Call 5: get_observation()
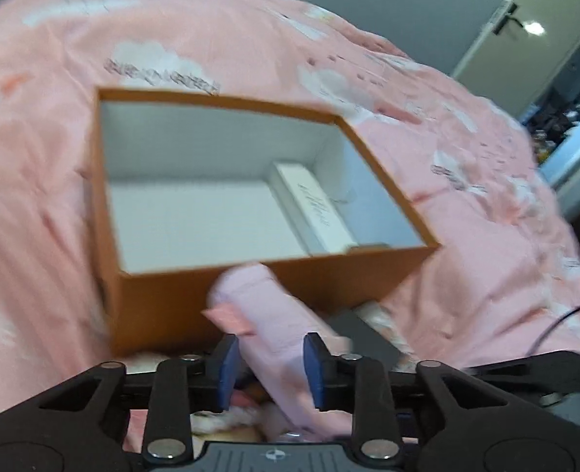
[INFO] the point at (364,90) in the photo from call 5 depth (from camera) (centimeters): 71.0
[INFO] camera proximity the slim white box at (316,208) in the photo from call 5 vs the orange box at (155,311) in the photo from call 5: orange box
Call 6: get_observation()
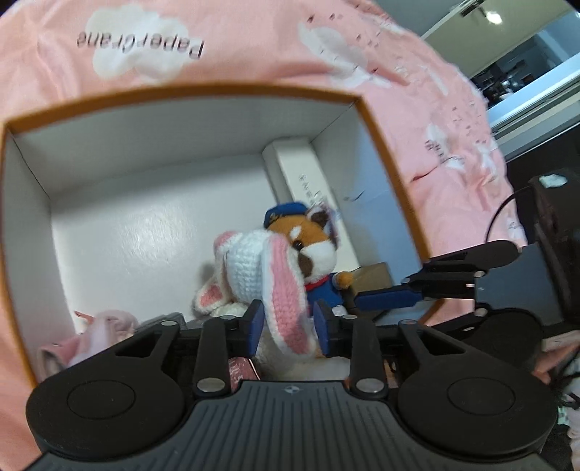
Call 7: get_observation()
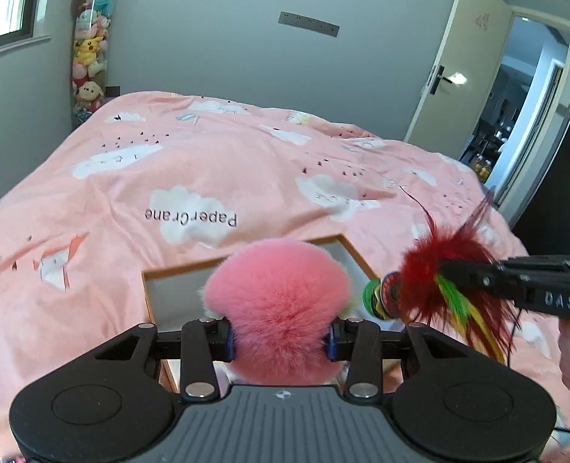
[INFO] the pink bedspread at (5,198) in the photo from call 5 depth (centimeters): 23.7
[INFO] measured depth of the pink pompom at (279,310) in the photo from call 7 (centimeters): 11.7
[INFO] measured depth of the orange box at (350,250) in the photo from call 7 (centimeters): 41.5
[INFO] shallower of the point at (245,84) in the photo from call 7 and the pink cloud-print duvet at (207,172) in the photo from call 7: pink cloud-print duvet at (207,172) in the photo from call 7
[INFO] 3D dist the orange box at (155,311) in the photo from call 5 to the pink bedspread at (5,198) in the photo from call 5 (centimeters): 17.9
